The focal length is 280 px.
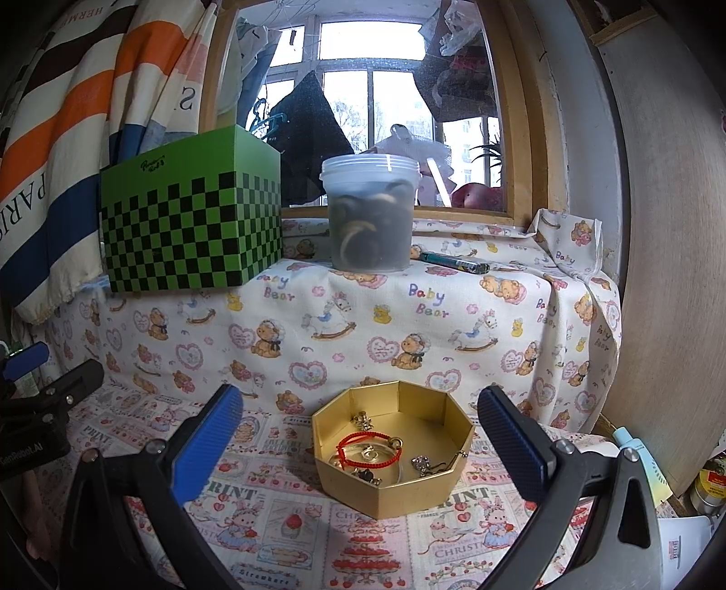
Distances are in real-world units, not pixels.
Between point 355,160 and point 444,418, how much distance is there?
0.798 feet

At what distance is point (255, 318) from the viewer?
0.781 feet

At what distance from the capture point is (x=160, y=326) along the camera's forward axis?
24.1cm

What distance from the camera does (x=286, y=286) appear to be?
9.05 inches

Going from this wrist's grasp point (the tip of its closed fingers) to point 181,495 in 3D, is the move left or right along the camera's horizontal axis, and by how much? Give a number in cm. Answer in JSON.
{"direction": "left", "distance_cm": 5.1}

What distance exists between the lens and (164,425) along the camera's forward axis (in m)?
0.22

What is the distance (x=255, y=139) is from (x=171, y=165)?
3.12 inches

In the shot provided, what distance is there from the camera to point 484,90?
1025 millimetres

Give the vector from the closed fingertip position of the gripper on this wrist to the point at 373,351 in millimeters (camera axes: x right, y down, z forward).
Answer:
(10, 4, 120)

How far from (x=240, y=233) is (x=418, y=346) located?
182 millimetres

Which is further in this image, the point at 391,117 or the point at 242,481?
the point at 391,117

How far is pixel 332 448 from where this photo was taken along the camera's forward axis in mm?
220

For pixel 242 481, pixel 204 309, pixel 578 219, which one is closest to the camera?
pixel 242 481

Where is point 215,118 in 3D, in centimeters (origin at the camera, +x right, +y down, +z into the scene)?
(-24.2, -31.2, 33.7)

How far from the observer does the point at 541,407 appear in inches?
9.60

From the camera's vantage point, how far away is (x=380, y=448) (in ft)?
0.72

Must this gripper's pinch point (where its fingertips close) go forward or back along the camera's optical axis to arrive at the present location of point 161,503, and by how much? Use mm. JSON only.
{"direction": "back", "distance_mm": 89}

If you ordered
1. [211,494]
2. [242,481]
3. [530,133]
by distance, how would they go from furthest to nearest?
[530,133] → [242,481] → [211,494]

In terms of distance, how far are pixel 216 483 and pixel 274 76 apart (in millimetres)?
2002

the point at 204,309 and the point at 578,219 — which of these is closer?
the point at 204,309

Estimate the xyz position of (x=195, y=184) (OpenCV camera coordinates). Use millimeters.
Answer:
(-133, -97, 179)

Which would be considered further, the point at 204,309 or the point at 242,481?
the point at 204,309

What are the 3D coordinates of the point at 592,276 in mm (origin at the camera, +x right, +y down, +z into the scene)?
(261, -33, 232)

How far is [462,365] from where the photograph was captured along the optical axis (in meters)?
0.25

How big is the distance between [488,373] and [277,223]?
0.922 feet

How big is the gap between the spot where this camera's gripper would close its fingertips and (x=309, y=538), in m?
0.12

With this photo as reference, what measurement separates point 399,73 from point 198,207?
1.65 meters
